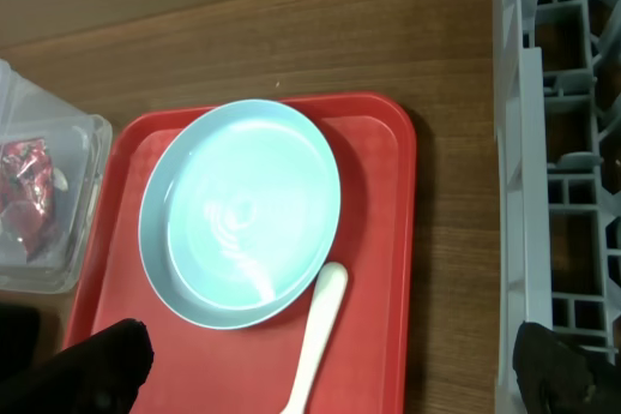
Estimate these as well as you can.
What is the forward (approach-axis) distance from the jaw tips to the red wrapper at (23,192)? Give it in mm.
approximately 284 mm
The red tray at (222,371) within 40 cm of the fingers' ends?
yes
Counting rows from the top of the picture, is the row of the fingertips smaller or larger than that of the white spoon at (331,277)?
larger
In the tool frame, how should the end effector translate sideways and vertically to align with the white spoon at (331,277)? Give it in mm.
1 mm right, 96 mm down
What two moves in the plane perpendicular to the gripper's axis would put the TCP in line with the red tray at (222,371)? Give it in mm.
83 mm left, 173 mm down
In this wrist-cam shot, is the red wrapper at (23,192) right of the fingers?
no
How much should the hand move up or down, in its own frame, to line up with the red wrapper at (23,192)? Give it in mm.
87 mm down
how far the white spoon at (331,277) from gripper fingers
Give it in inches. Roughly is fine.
approximately 7 in
